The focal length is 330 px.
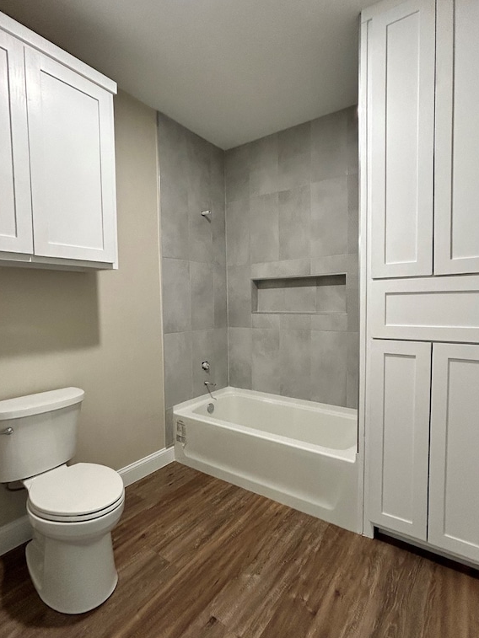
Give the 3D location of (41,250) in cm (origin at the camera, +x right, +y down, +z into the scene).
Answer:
(-86, -30, 145)

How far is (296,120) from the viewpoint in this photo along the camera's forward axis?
2472mm

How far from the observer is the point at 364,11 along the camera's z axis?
4.97ft

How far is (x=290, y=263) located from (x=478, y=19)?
5.28ft

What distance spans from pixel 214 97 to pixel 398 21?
1145mm

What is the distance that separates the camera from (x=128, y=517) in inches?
72.8

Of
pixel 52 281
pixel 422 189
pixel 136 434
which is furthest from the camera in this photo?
pixel 136 434

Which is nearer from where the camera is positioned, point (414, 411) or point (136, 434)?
point (414, 411)

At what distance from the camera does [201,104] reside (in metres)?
2.25

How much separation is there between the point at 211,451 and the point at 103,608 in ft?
3.48

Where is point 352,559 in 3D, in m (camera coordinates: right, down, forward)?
(0.52, 1.11, 1.52)

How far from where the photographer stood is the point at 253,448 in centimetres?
207

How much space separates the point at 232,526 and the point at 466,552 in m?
1.08

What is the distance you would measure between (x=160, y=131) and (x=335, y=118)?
49.5 inches

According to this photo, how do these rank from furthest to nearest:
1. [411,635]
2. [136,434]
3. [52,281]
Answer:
1. [136,434]
2. [52,281]
3. [411,635]

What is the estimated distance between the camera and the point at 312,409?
2.50 meters

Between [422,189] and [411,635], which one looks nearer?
[411,635]

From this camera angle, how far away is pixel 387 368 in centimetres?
156

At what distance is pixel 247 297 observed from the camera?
9.39ft

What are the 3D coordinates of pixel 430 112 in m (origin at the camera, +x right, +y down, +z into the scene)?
(0.82, -0.88, 1.39)

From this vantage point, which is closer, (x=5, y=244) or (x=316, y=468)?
(x=5, y=244)

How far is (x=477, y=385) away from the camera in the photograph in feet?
4.45

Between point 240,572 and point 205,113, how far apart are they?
109 inches
